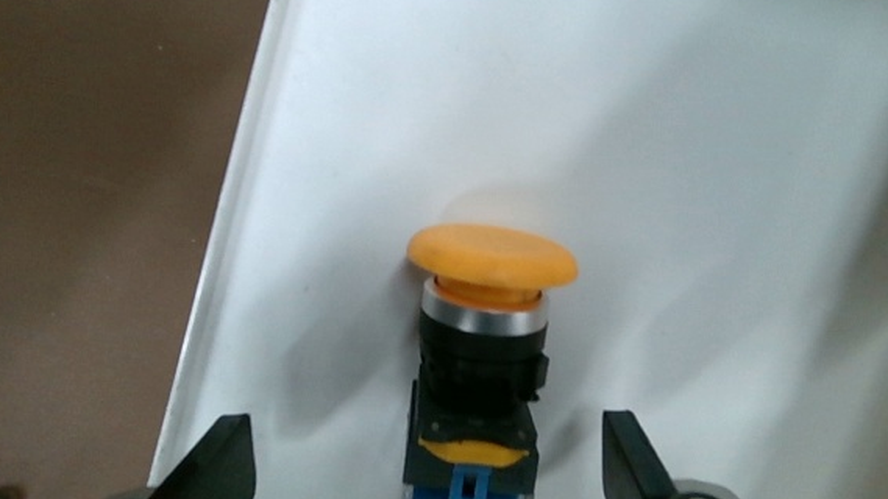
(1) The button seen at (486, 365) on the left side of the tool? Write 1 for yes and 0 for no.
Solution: 0
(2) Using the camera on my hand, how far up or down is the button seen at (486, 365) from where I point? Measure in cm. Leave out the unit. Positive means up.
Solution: 1.6
